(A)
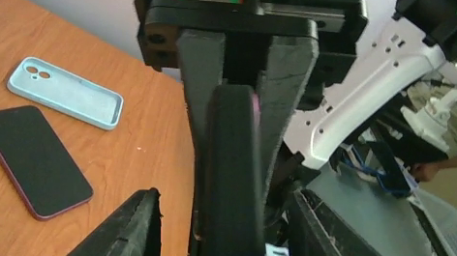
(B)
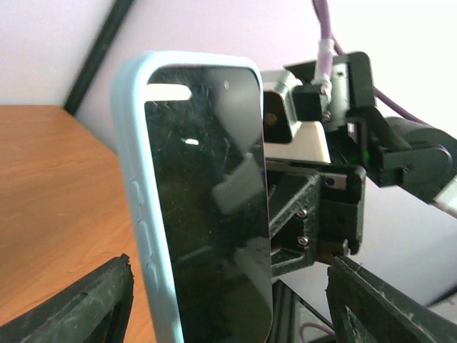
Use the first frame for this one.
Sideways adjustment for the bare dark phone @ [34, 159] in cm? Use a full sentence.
Measured left/right from the fingertips, the bare dark phone @ [34, 159] sits 21.0 centimeters left.
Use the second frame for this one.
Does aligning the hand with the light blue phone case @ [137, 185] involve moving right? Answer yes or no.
No.
